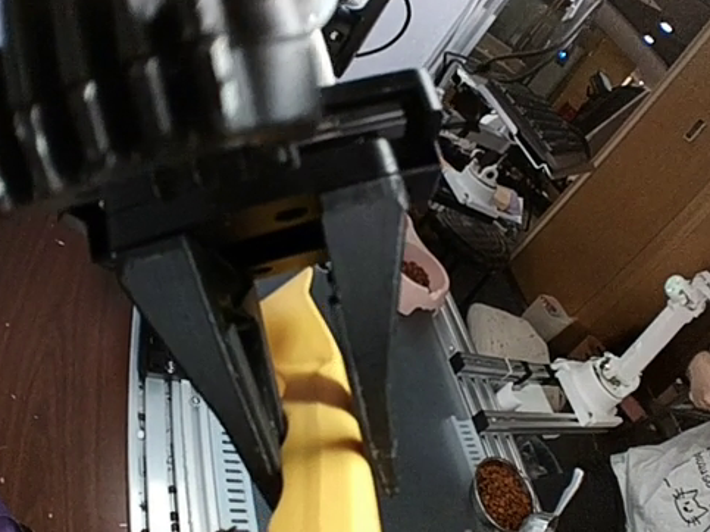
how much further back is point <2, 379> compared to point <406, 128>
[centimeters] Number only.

27.7

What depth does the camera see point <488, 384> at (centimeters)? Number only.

80.8

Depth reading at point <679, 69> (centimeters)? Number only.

214.4

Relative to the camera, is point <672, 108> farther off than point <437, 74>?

yes

